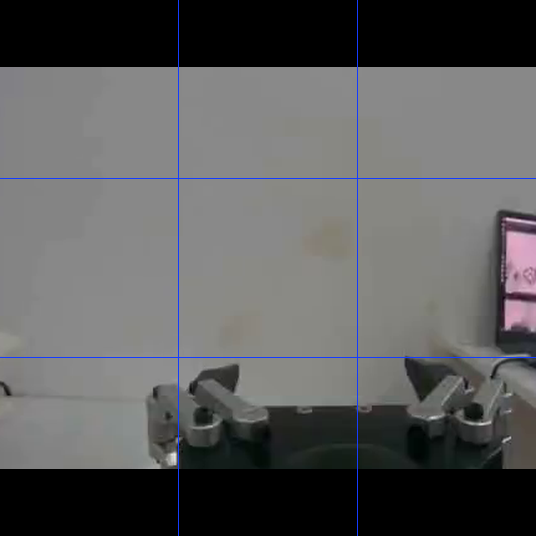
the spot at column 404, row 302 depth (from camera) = 73 centimeters
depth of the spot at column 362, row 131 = 70 centimeters
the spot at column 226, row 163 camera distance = 69 centimeters
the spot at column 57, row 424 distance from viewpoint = 63 centimeters
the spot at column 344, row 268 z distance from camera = 72 centimeters
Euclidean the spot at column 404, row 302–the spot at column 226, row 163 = 40 centimeters
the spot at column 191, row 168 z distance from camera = 69 centimeters
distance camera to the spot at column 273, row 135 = 69 centimeters
